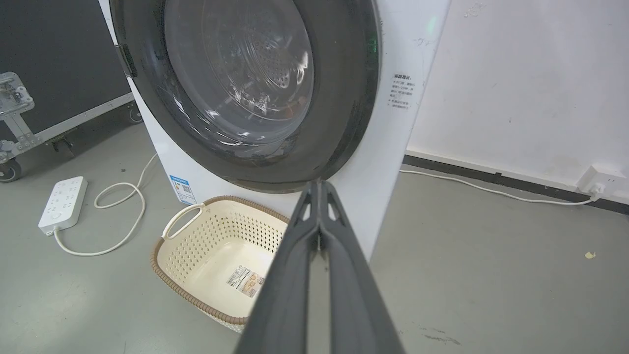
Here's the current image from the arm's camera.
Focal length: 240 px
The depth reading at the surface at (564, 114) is 71 centimeters.
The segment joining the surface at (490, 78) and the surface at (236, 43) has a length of 76 centimeters.
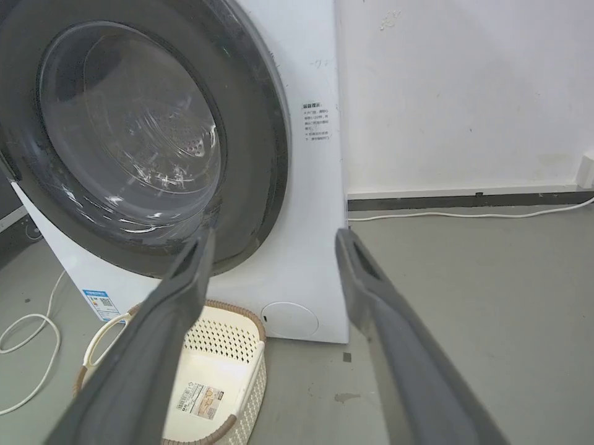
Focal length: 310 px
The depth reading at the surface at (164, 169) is 49 centimeters.
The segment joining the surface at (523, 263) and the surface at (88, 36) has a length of 99 centimeters.
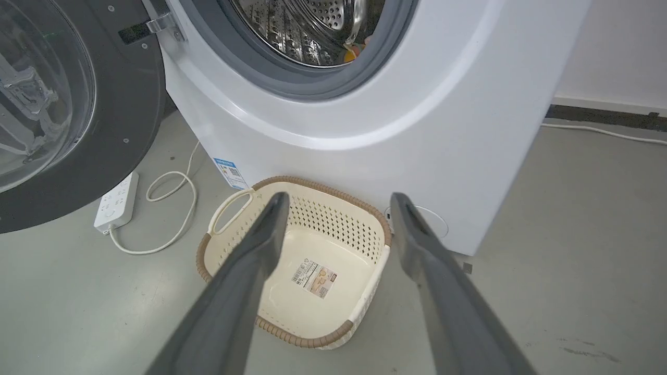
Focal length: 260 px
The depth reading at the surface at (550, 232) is 51 centimeters.
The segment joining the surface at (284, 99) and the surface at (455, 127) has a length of 26 centimeters.
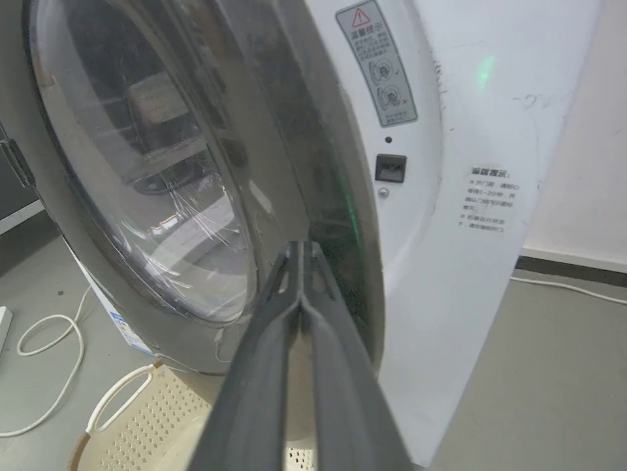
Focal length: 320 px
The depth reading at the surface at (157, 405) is 51 centimeters.
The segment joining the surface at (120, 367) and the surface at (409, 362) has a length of 62 centimeters.
